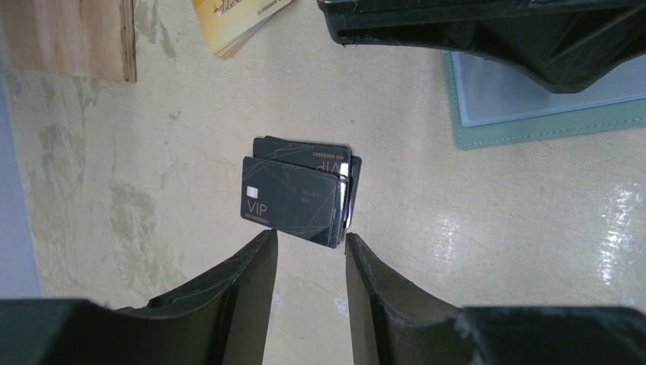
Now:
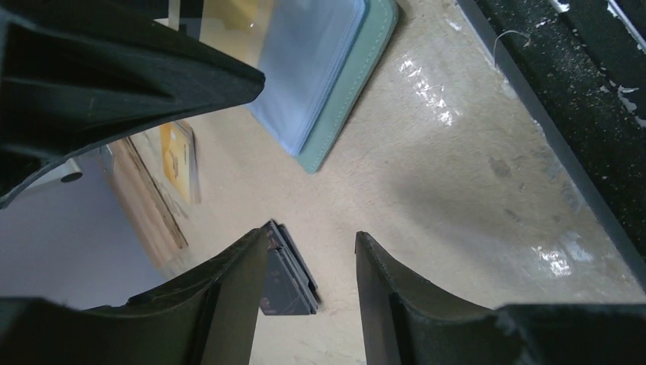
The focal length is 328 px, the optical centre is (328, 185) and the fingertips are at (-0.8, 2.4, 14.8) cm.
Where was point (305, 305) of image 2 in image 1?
[327, 236]
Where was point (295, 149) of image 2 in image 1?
[472, 122]
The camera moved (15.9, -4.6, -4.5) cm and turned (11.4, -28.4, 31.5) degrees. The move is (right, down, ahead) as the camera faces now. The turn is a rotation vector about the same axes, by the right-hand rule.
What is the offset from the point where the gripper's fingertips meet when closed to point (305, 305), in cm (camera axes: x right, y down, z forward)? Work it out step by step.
Match in image 1: (327, 236)
Lens distortion: small
Corrected for the turn = (327, 236) rotated by (-11.4, 28.4, -31.5) degrees = (556, 258)
Parallax in x = 556 − 305 = 251 px
Pixels from centre = 556 − 328 = 228 px
Depth = (focal length × move right − pixels from centre × move ahead) ÷ parallax = (328 × 15.9 − 228 × (-4.5)) ÷ 251 = (5215.2 − (-1026)) ÷ 251 = 6241.2 ÷ 251 = 24.9 cm
Right of the camera = (x − centre x) × depth ÷ focal length = (305 − 328) × 24.9 ÷ 328 = -1.7 cm
Down from the camera = (y − centre y) × depth ÷ focal length = (305 − 185) × 24.9 ÷ 328 = 9.1 cm
Offset = (right, down, depth) − fingertips = (-1.7, 9.1, 24.9) − (-0.8, 2.4, 14.8) = (-0.9, 6.7, 10.1) cm
Would closing now pinch that exact spot? no
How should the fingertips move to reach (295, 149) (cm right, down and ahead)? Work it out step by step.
Match in image 1: (472, 122)
Lens distortion: small
Corrected for the turn = (472, 122) rotated by (-11.4, 28.4, -31.5) degrees = (651, 32)
Parallax in x = 651 − 295 = 356 px
Pixels from centre = 651 − 328 = 323 px
Depth = (focal length × move right − pixels from centre × move ahead) ÷ parallax = (328 × 15.9 − 323 × (-4.5)) ÷ 356 = (5215.2 − (-1453.5)) ÷ 356 = 6668.7 ÷ 356 = 18.7 cm
Right of the camera = (x − centre x) × depth ÷ focal length = (295 − 328) × 18.7 ÷ 328 = -1.9 cm
Down from the camera = (y − centre y) × depth ÷ focal length = (149 − 185) × 18.7 ÷ 328 = -2.1 cm
Offset = (right, down, depth) − fingertips = (-1.9, -2.1, 18.7) − (-0.8, 2.4, 14.8) = (-1.1, -4.5, 3.9) cm
Would closing now pinch that exact spot? no
